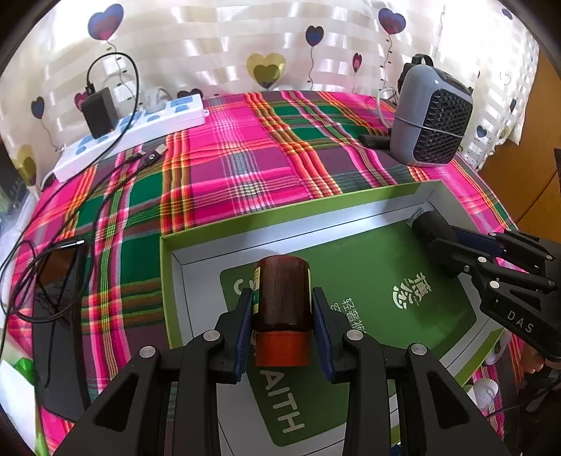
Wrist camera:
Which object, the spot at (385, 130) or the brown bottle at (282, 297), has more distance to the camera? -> spot at (385, 130)
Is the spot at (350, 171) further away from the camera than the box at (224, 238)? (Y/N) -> Y.
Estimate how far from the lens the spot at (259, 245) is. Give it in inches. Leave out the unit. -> 6
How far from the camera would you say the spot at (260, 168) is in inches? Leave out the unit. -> 8
